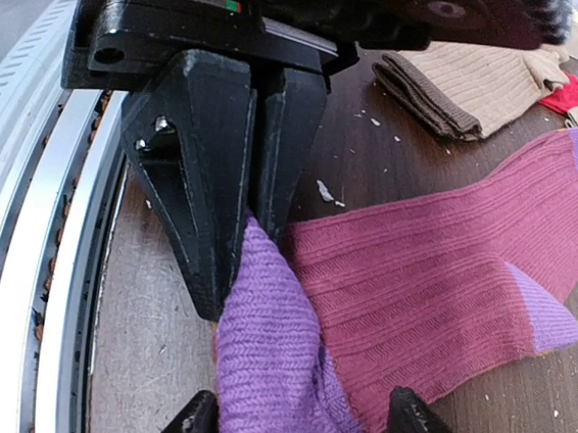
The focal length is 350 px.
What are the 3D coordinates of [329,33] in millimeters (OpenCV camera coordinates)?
(13, -61, 104)

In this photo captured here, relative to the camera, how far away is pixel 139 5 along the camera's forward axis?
0.218 ft

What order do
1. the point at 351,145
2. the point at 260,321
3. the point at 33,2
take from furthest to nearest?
the point at 33,2
the point at 351,145
the point at 260,321

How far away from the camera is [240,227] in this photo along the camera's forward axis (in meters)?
0.10

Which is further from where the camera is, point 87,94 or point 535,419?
point 87,94

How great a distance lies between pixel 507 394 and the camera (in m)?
0.12

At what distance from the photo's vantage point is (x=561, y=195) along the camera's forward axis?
16.4 centimetres

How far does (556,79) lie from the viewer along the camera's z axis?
209 mm

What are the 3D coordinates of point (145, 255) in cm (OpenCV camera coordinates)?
(-5.8, 1.6, 13.1)

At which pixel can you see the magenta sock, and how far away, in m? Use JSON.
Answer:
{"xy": [428, 276], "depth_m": 0.130}

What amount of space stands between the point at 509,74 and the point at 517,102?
2.9 cm

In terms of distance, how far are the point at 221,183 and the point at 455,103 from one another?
6.62 inches

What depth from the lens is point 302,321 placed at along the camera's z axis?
9.8cm

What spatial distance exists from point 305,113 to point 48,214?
0.12 metres

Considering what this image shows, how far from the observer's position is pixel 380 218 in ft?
0.46

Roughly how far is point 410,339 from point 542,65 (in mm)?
263

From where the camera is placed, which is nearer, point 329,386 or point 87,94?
point 329,386

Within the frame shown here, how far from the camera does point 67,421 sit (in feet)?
0.31
